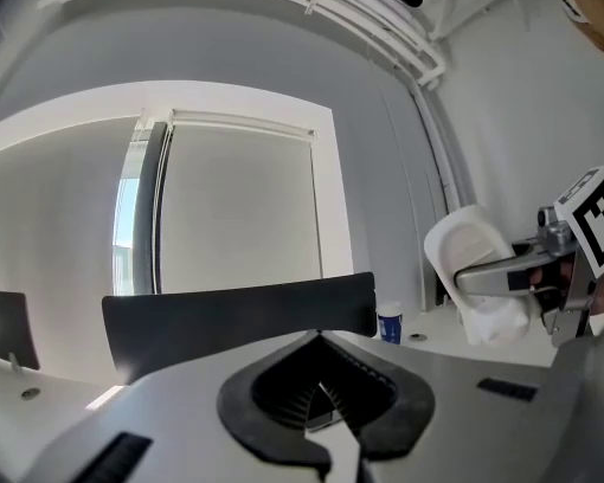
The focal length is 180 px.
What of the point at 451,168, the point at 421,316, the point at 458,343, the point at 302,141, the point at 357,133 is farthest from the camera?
the point at 451,168

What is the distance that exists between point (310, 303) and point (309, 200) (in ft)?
1.820

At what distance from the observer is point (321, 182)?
860mm

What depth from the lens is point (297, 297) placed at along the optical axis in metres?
0.484

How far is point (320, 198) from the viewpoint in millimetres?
876

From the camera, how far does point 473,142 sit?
4.019ft

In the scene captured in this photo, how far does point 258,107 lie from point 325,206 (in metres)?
0.571

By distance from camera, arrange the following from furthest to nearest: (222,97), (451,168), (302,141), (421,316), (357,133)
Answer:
(451,168) → (302,141) → (357,133) → (421,316) → (222,97)

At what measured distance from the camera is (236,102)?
673 millimetres

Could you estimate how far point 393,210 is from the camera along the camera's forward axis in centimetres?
85.5

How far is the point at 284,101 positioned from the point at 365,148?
1.506ft

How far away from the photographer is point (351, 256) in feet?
2.179

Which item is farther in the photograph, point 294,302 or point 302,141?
point 302,141

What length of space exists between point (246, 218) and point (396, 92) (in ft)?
5.499

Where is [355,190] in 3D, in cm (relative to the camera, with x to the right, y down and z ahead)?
(22.8, -22.3, 72.7)

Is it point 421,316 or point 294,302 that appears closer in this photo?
point 294,302

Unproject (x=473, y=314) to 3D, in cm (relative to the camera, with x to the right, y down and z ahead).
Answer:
(18.2, 7.8, 13.3)

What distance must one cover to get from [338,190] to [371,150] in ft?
1.194

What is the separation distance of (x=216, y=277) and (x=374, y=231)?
27.90 inches

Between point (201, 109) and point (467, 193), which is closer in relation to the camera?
point (201, 109)

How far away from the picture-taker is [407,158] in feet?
3.343

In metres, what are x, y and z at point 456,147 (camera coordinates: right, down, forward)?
(1.633, -1.045, 1.392)

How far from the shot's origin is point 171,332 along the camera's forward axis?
0.358 metres
